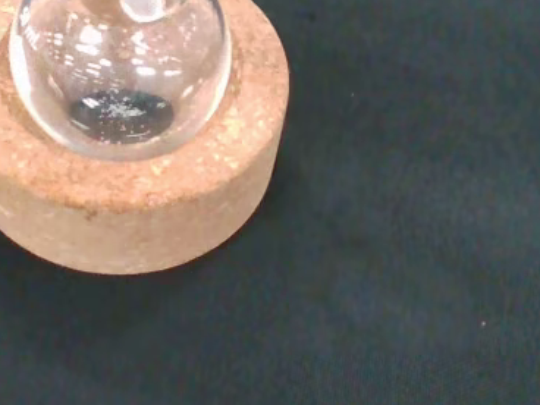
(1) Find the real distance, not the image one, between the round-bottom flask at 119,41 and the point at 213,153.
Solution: 3.1cm or so.
